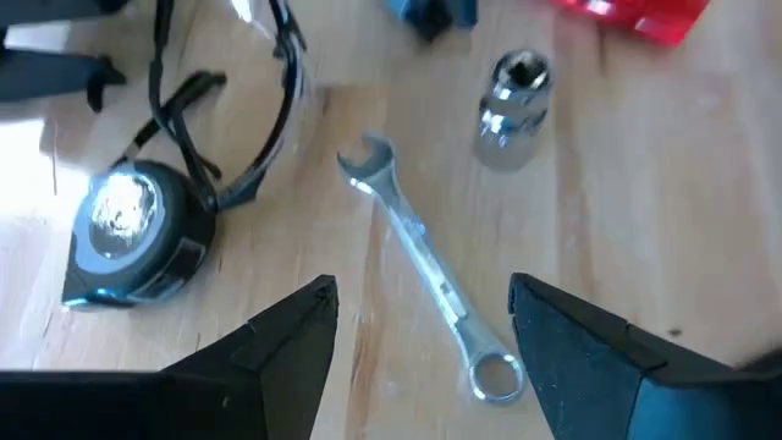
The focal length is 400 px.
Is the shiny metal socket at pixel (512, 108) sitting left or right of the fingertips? It's right for the shiny metal socket at pixel (512, 108).
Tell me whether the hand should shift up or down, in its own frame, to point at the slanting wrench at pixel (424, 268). In gripper coordinates, pointing straight at the slanting wrench at pixel (424, 268) requires the gripper to move down.
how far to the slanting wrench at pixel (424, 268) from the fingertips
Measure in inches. About 2.8 in straight-line.
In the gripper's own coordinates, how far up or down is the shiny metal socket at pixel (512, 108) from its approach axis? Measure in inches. In the gripper's frame, the vertical correction needed to align with the shiny metal socket at pixel (512, 108) is 1.8 in up.
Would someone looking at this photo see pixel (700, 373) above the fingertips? Nope.
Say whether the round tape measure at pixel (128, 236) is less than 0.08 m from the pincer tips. nope
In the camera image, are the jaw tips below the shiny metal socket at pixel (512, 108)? Yep.
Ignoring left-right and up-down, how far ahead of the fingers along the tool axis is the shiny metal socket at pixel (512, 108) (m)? 0.057 m forward.
